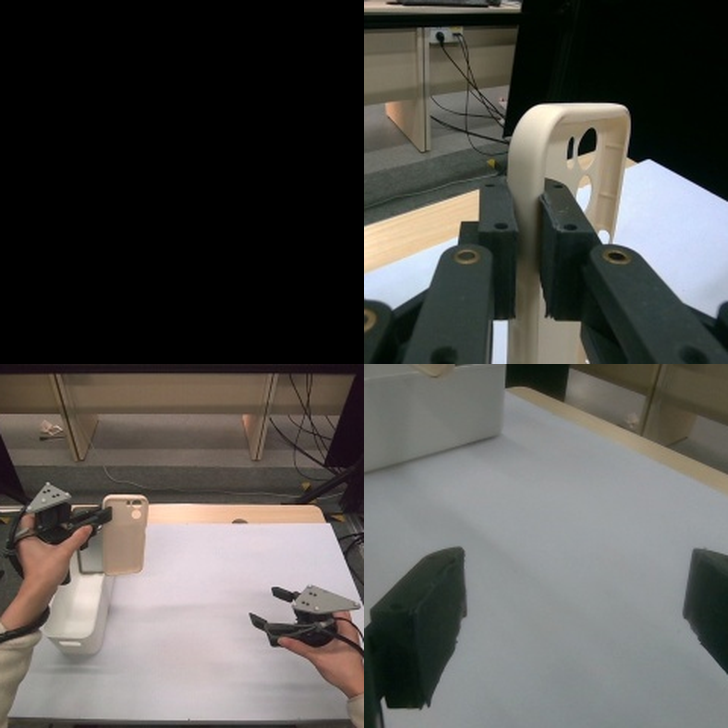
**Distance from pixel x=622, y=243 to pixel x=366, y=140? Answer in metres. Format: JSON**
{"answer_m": 1.79}

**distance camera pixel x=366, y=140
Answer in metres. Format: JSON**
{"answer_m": 1.80}

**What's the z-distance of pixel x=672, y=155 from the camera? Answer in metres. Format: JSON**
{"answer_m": 1.23}

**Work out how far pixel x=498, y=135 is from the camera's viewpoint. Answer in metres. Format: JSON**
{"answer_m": 2.10}

